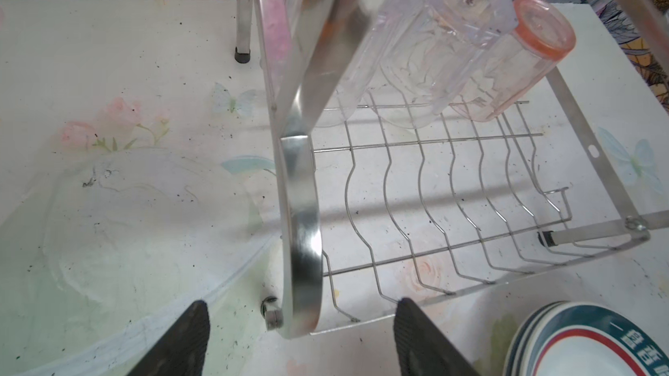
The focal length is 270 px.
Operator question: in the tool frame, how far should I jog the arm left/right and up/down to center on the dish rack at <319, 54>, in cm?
right 0.5 cm; up 8.0 cm
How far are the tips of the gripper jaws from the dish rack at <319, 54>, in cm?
8.0 cm
